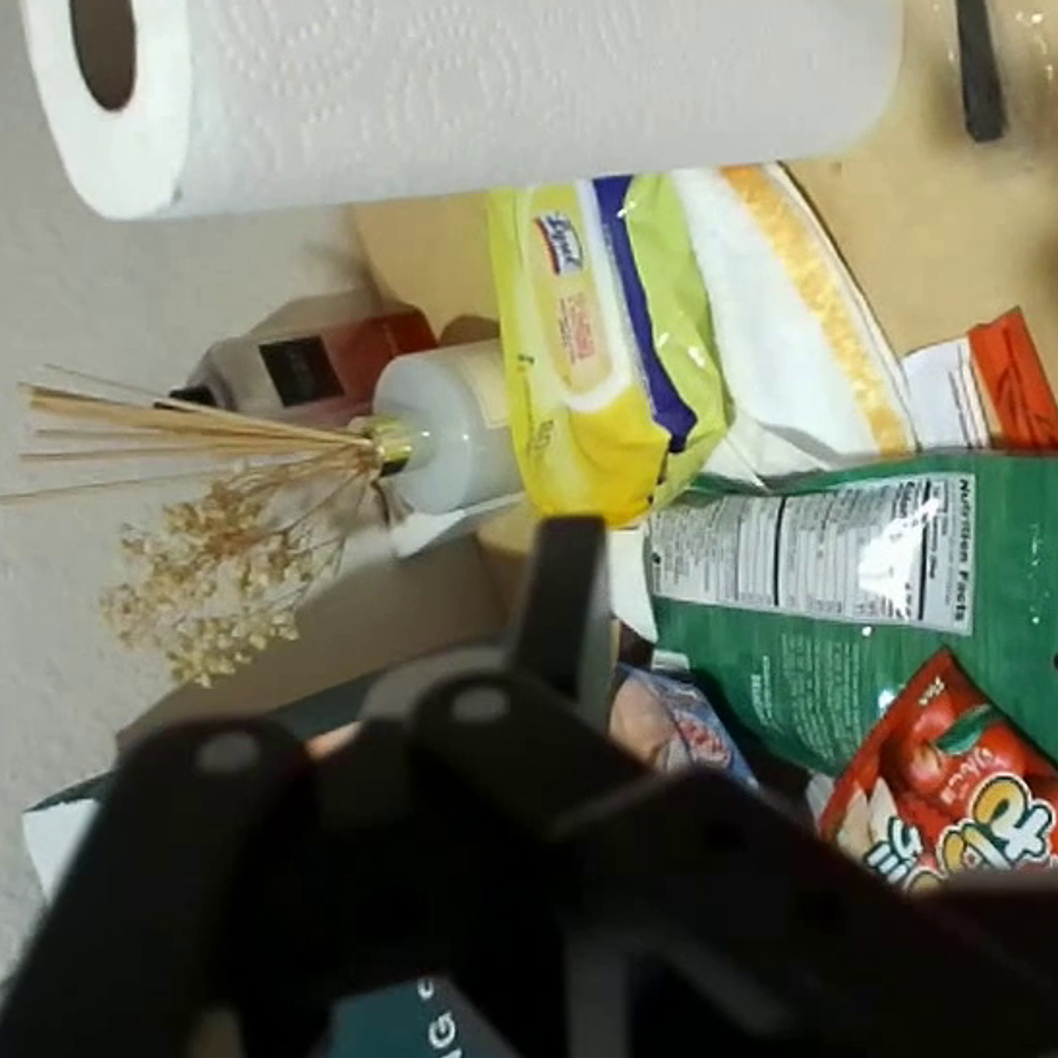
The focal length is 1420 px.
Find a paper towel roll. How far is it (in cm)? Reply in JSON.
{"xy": [362, 6], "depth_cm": 36.0}
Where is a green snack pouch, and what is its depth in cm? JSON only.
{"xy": [859, 567], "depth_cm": 53.6}
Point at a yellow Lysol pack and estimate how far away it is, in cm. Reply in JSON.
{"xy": [612, 354], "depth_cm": 59.5}
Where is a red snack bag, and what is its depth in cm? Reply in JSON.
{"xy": [954, 805], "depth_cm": 50.8}
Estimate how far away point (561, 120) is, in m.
0.425
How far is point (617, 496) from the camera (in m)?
0.602
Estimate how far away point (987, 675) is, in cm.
51.2
